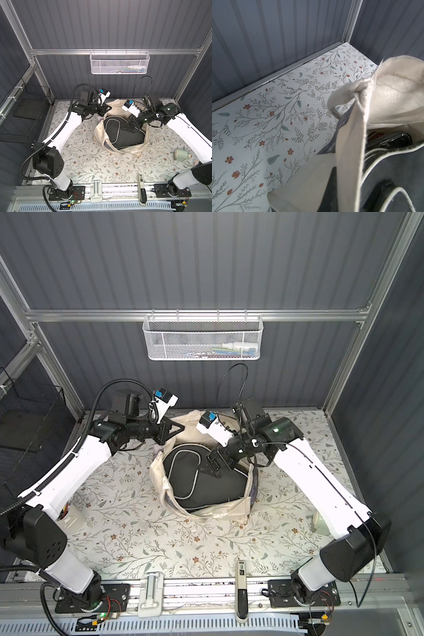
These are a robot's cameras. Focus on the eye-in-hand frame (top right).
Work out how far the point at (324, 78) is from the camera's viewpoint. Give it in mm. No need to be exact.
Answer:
524
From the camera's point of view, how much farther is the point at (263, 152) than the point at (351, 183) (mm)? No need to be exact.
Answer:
291
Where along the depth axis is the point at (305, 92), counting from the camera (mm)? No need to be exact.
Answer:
473
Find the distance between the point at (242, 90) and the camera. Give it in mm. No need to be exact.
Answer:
449
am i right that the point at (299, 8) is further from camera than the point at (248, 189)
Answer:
Yes
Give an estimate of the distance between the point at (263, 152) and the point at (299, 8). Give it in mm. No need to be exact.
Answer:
429
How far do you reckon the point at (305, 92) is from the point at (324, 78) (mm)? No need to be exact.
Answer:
111
